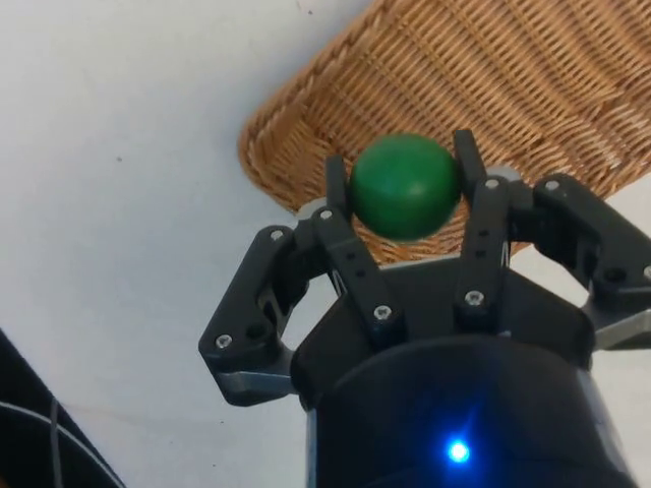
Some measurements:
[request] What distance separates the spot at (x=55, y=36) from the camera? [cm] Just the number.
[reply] 38.7
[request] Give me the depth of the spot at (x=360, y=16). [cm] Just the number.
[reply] 30.9
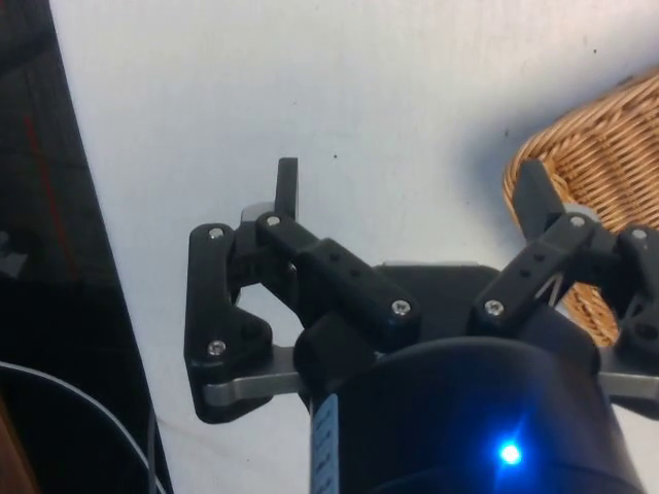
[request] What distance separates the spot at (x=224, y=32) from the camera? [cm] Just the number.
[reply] 39.6
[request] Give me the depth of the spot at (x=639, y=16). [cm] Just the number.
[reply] 35.8
